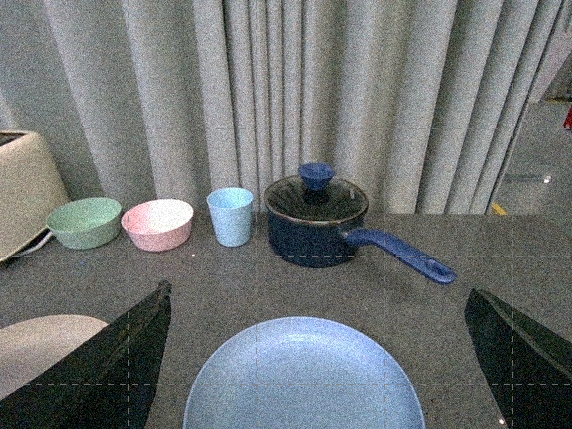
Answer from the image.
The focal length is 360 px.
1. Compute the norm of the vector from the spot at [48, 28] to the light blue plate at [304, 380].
64.4 centimeters
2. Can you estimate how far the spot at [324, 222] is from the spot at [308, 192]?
8.9 centimeters
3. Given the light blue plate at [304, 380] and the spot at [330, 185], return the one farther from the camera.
The spot at [330, 185]
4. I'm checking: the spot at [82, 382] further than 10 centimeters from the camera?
No
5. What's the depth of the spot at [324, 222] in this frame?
50.8 centimeters
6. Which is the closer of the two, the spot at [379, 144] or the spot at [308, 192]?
The spot at [308, 192]
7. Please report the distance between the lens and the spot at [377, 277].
54.0 centimeters
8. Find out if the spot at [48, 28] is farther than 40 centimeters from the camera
Yes
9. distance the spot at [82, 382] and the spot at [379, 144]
68.0 centimeters
